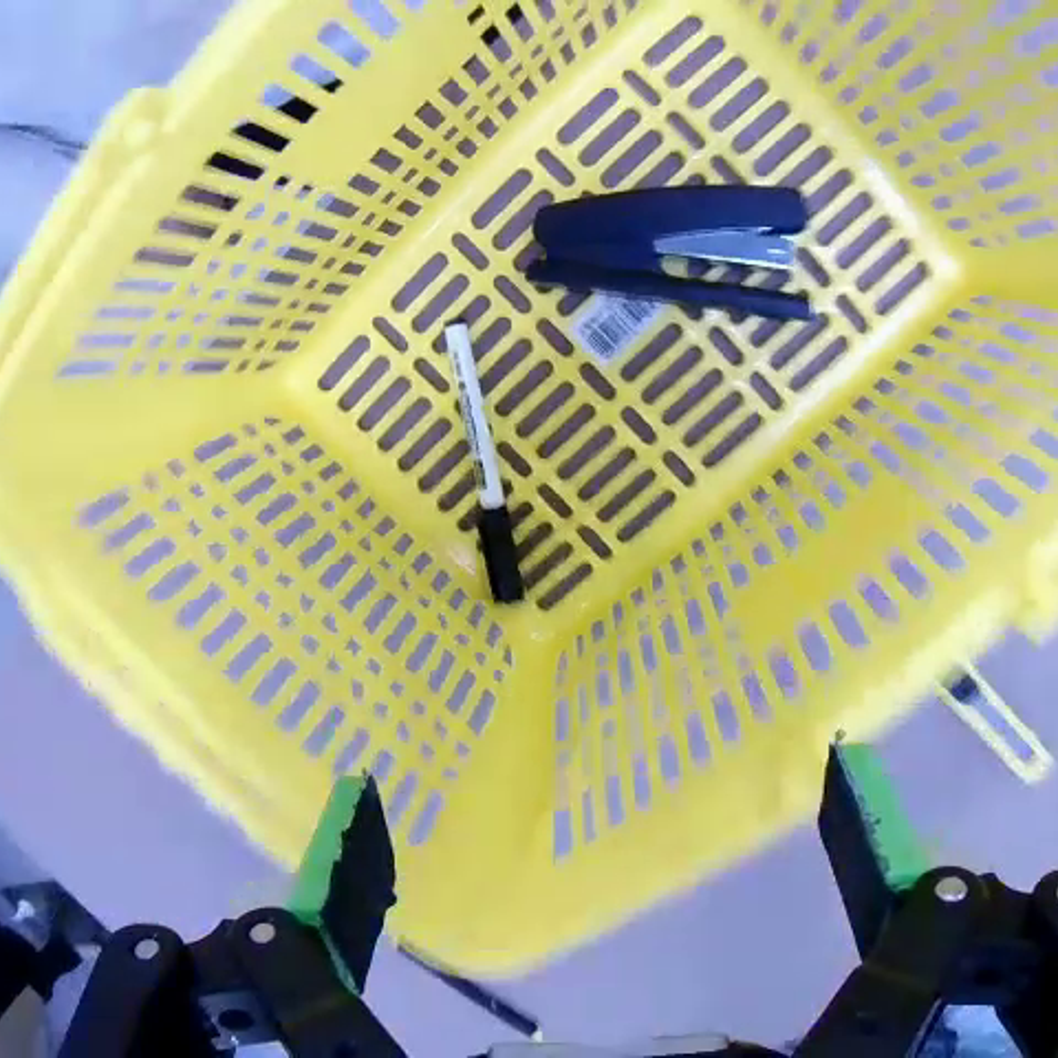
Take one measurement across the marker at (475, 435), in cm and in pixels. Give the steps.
Physical span ≈ 13.3 cm
Edge pixels: (453, 322), (509, 601)
Span in the image = sqrt((509 - 453)^2 + (601 - 322)^2) = 285 px
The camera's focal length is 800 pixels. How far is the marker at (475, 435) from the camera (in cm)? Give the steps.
Depth = focal length * physical span / span in the image = 800 * 13.3 / 285 = 37.3 cm
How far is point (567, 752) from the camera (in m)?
0.31
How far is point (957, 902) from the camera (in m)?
0.09
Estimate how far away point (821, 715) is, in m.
0.21
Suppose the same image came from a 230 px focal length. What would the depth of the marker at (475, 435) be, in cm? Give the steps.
Depth = focal length * physical span / span in the image = 230 * 13.3 / 285 = 10.7 cm
